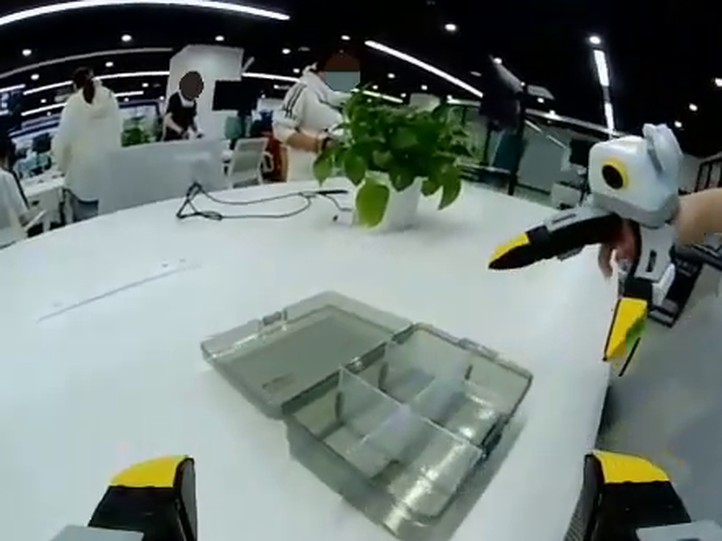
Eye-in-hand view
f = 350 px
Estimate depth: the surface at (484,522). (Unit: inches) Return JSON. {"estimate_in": 6.4}
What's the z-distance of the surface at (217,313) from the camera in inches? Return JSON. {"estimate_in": 14.9}
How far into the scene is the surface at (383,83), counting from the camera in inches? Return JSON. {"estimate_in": 193.5}
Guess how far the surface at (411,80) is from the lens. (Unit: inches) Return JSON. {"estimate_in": 190.1}
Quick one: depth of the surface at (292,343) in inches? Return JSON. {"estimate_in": 11.6}
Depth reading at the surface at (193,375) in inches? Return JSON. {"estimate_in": 10.8}
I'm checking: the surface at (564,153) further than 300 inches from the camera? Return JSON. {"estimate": false}
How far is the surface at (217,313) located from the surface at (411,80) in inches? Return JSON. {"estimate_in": 216.1}
